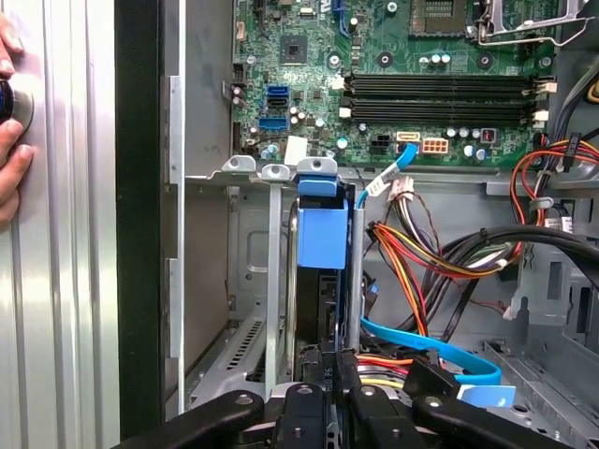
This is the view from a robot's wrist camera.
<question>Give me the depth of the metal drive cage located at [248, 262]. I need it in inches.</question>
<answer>Close to 12.7 inches.</answer>
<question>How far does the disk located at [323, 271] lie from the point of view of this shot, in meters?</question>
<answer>The depth is 0.167 meters.</answer>
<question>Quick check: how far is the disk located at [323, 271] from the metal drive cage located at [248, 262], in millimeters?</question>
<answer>I'd say 166 millimeters.</answer>
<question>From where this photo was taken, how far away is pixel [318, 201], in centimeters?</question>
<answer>Roughly 16.4 centimeters from the viewpoint.</answer>
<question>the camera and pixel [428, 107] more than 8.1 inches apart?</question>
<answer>yep</answer>
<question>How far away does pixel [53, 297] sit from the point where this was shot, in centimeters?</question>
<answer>About 34.7 centimeters from the camera.</answer>
